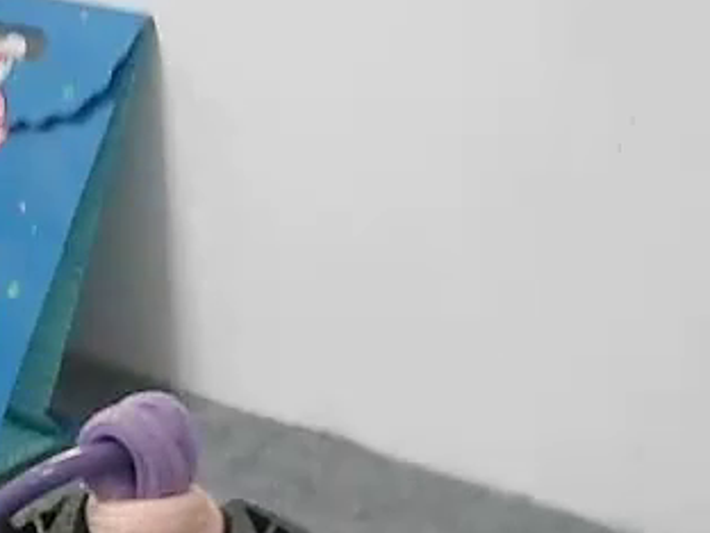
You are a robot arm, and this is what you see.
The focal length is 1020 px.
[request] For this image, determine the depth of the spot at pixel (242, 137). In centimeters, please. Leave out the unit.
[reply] 54.1
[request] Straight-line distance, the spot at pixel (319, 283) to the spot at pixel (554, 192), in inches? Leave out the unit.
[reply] 5.4
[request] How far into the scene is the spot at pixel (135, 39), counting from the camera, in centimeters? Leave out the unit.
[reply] 53.8
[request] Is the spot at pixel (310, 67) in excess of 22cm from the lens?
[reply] Yes
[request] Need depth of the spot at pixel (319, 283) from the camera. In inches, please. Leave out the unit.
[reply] 21.6
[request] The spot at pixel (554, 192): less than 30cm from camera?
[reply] No
